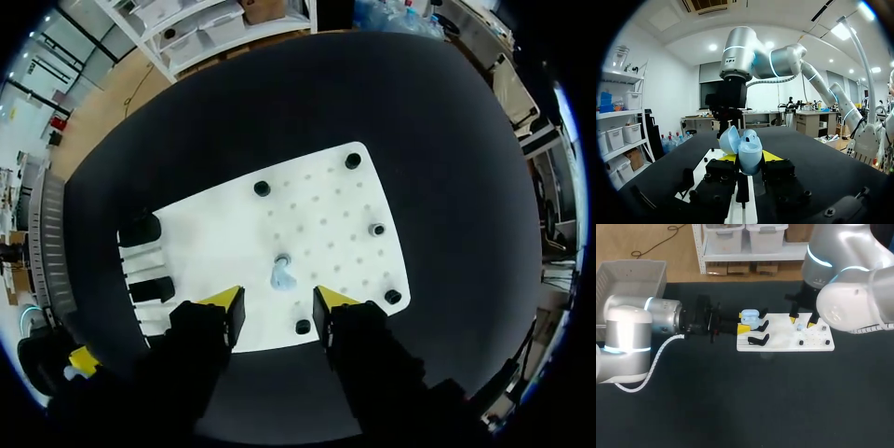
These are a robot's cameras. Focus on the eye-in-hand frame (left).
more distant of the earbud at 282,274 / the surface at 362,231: surface at 362,231
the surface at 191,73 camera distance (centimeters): 106.6
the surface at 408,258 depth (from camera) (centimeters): 15.0
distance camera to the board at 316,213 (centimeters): 15.8
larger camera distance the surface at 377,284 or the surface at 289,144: surface at 289,144
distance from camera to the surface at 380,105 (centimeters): 16.6
